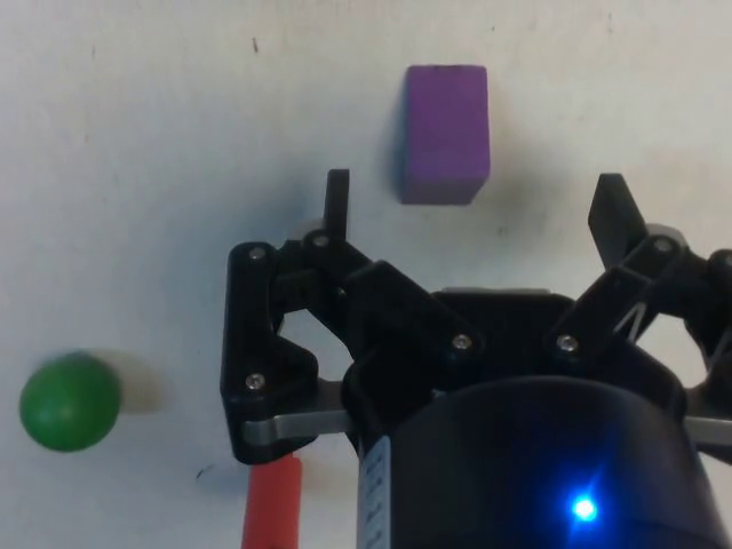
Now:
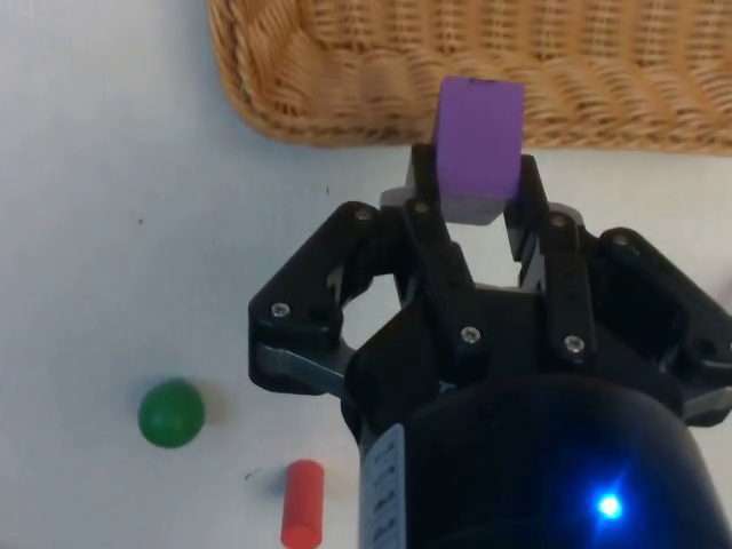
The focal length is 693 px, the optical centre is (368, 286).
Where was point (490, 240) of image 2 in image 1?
[520, 118]
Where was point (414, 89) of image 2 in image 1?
out of view
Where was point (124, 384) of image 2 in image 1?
[4, 364]
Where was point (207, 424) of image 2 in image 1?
[127, 412]
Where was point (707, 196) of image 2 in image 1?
out of view
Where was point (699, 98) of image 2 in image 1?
out of view
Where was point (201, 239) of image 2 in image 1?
[67, 141]
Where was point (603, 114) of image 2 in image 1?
out of view
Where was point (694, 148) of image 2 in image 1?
out of view
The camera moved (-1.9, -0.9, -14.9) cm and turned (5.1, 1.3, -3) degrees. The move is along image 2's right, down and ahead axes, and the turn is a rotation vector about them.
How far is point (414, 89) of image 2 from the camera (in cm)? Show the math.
Same point in image 1: out of view, so can't triangulate
Depth ≈ 32.5 cm
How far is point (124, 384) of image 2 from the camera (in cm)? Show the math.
Same point in image 1: (4, 364)
Lens distortion: small
Corrected for the turn = (4, 364) rotated by (-5.1, -1.3, 3) degrees = (-27, 408)
Shift in x = -27 − 124 = -151 px
Pixels from centre = -27 − 368 = -395 px
Depth = (focal length × move right − pixels from centre × move ahead) / shift = (693 × (-1.9) − (-395) × (-14.9)) / (-151) = (-1316.7 − 5885.5) / (-151) = -7202.2 / (-151) = 47.7 cm
